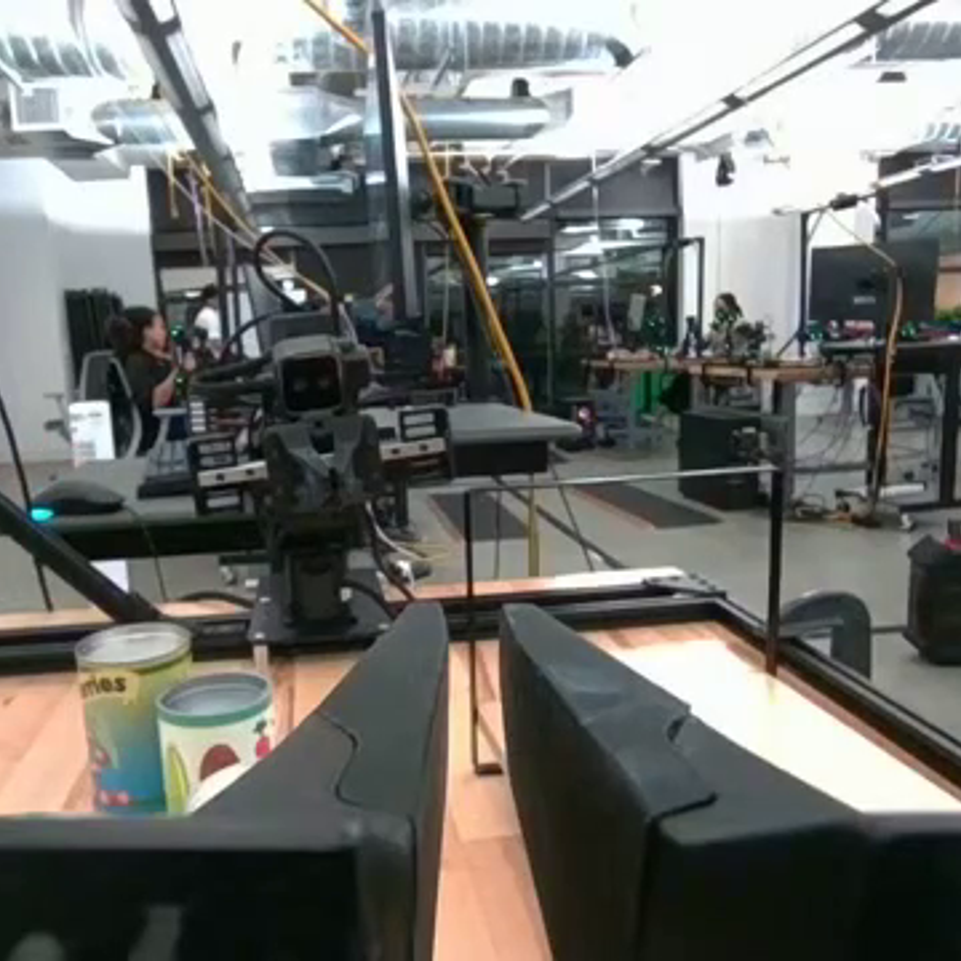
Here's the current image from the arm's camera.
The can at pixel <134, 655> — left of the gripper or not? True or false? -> True.
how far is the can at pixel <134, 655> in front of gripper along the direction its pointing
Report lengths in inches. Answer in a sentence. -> Depth-wise, along the approach, the can at pixel <134, 655> lies in front of the fingers by 13.2 inches.
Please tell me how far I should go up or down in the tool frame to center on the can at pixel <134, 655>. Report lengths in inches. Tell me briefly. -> Move the gripper 8.3 inches down.
